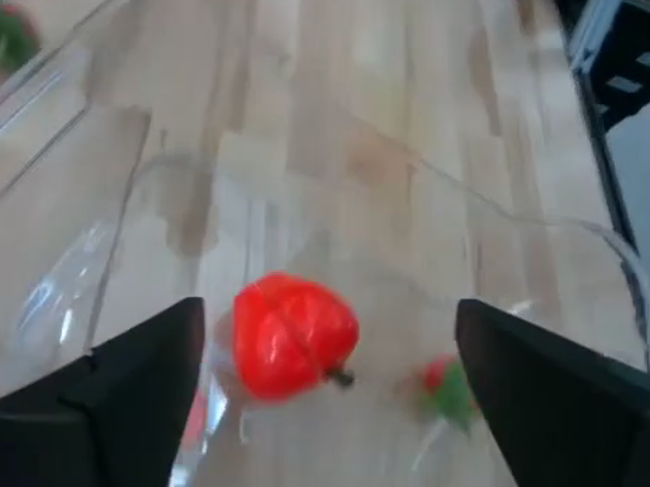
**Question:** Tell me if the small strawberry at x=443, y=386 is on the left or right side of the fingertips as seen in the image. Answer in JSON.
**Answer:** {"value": "right"}

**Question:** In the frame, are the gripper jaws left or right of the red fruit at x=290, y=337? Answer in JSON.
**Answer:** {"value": "right"}

